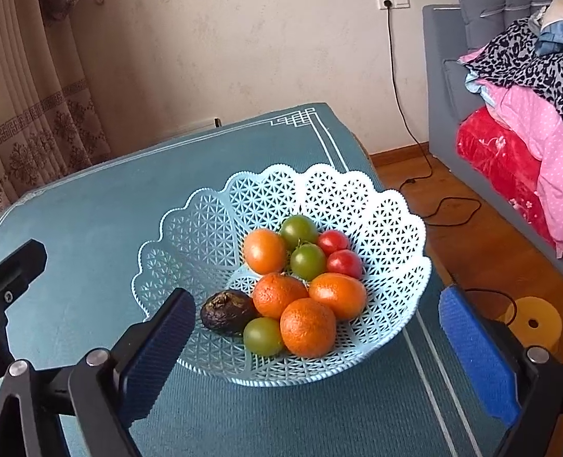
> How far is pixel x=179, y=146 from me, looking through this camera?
57.5 cm
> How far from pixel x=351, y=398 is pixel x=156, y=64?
153.4 cm
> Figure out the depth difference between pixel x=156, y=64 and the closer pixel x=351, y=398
109.0 cm
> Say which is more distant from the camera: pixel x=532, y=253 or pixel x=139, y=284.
pixel x=532, y=253
